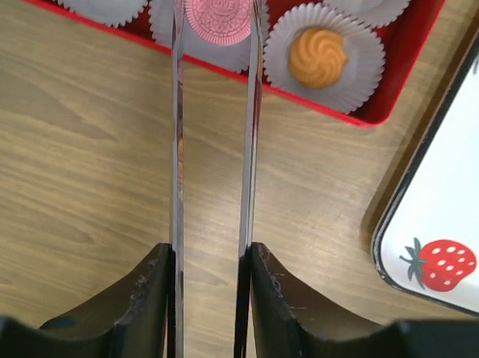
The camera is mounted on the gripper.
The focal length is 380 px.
Prompt: For a two-finger grasp, how wide is the orange cookie at [319, 59]?
Response: 4.1 cm

Prompt: Any idea how far the white strawberry tray at [447, 232] is from the orange cookie at [319, 59]?
Response: 17.9 cm

Prompt: Of the two, the white strawberry tray and the orange cookie at [319, 59], which is closest to the camera?
Response: The orange cookie

